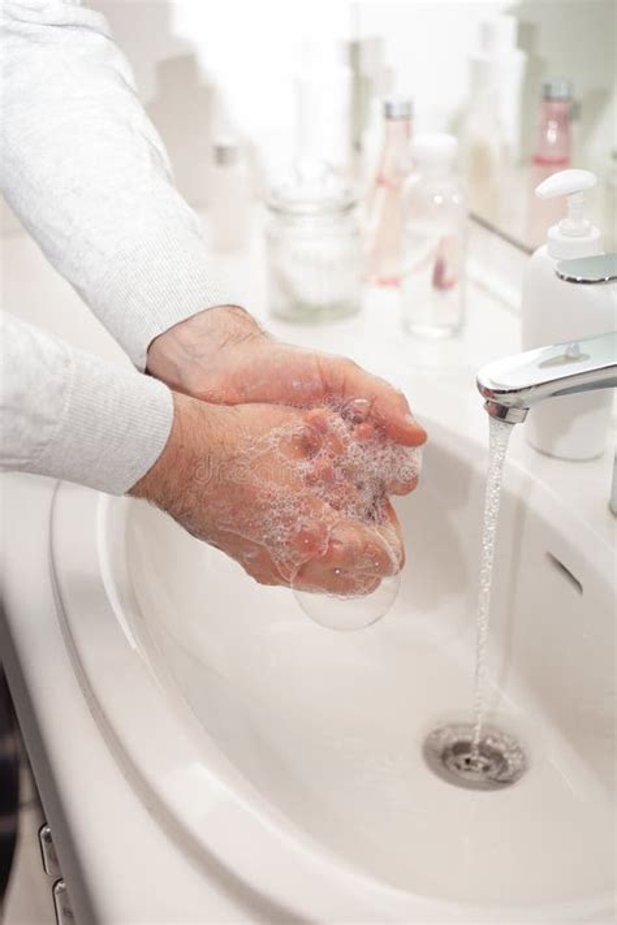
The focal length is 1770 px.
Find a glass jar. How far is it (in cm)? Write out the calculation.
Position in the image: (313, 246)
Endpoints: (311, 163), (315, 320)
Apparent size = √((315 − 311)² + (320 − 163)²) = 157 px
Physical size ≈ 12.4 cm
Distance from the camera = focal length × physical size ÷ apparent size = 1770 × 12.4 ÷ 157 = 139.8 cm
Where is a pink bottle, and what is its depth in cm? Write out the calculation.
Position in the image: (388, 195)
Endpoints: (379, 285), (398, 96)
Apparent size = √((398 − 379)² + (285 − 96)²) = 190 px
Physical size ≈ 15.4 cm
Distance from the camera = focal length × physical size ÷ apparent size = 1770 × 15.4 ÷ 190 = 143.5 cm
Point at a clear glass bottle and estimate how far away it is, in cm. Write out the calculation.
Position in the image: (432, 241)
Endpoints: (432, 337), (435, 134)
Apparent size = √((435 − 432)² + (337 − 134)²) = 203 px
Physical size ≈ 15.4 cm
Distance from the camera = focal length × physical size ÷ apparent size = 1770 × 15.4 ÷ 203 = 134.3 cm
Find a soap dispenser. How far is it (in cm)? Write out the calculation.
Position in the image: (568, 323)
Endpoints: (565, 172), (570, 458)
Apparent size = √((570 − 565)² + (458 − 172)²) = 286 px
Physical size ≈ 17.9 cm
Distance from the camera = focal length × physical size ÷ apparent size = 1770 × 17.9 ÷ 286 = 110.8 cm
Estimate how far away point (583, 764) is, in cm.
109.7
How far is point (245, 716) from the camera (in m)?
1.114
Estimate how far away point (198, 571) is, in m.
1.212
